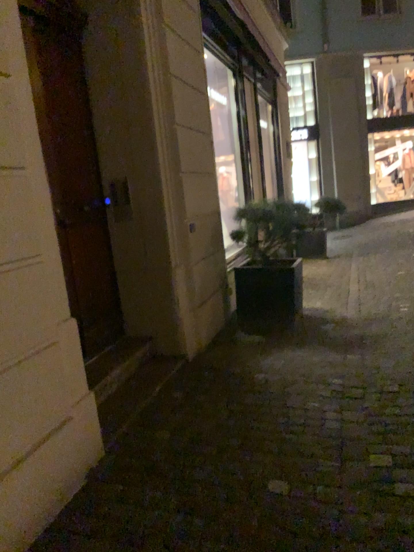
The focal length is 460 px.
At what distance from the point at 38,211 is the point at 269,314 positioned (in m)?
3.00

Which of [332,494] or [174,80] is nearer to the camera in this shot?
[332,494]

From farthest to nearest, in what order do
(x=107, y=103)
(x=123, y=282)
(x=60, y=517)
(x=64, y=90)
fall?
(x=123, y=282) > (x=107, y=103) > (x=64, y=90) > (x=60, y=517)

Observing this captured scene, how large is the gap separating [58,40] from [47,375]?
246 centimetres

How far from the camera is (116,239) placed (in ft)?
12.4

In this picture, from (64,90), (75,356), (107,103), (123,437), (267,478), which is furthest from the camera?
(107,103)

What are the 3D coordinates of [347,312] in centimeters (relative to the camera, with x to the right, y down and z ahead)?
(144, 44, 471)

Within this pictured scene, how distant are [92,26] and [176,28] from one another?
2.51ft

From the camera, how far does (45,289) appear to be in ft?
6.77

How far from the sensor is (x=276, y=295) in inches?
179

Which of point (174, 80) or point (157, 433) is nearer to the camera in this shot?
point (157, 433)

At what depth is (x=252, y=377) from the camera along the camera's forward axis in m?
3.30

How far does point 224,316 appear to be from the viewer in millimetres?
4699

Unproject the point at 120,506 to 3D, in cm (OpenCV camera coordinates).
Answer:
(-37, 102, 199)

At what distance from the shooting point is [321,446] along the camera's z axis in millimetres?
2334

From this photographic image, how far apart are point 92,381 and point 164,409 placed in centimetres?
53

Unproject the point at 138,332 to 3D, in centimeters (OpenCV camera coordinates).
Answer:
(-56, 52, 383)

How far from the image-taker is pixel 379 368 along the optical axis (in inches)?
127

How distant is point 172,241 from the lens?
3.76 m

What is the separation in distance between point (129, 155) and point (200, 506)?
2.58 metres

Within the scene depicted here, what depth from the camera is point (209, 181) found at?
464 centimetres

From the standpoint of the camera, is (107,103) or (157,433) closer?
(157,433)

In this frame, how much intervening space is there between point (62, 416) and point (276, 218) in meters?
3.19
